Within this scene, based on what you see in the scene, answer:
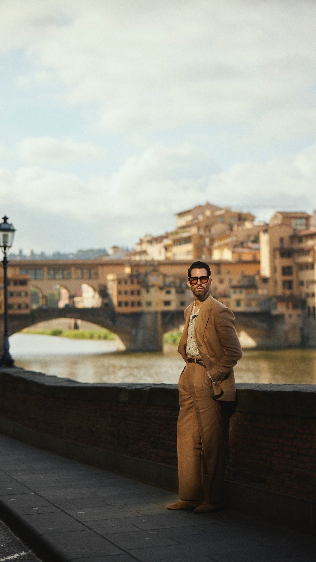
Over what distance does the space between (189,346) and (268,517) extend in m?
1.05

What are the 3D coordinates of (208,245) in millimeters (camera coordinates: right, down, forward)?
(4829, -3447, 69812)

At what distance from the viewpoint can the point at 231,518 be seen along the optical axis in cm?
409

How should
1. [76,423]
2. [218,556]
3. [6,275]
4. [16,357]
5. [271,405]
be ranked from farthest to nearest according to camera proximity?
[16,357], [6,275], [76,423], [271,405], [218,556]

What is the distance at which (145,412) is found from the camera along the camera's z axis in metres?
5.34

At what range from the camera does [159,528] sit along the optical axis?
3.89m

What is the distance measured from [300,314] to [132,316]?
13.6m

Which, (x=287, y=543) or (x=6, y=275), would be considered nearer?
(x=287, y=543)

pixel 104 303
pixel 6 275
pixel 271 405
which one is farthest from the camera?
pixel 104 303

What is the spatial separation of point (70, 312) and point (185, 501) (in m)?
51.0

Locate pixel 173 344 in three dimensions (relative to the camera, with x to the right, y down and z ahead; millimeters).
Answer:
(1241, 5172, 58875)

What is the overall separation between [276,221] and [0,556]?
5877 centimetres

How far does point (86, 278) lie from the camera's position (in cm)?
6375

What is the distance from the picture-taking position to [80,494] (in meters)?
4.88

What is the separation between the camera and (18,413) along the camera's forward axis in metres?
8.65

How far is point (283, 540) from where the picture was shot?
3586mm

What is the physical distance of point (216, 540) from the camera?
3625mm

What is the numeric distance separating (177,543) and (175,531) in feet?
0.72

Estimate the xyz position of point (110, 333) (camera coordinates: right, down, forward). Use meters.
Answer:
(-4.61, 5.09, 69.62)

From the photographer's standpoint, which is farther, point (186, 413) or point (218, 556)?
point (186, 413)

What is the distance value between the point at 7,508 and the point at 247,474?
151cm

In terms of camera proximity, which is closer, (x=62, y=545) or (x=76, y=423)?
(x=62, y=545)

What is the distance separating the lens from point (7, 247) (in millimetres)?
11250
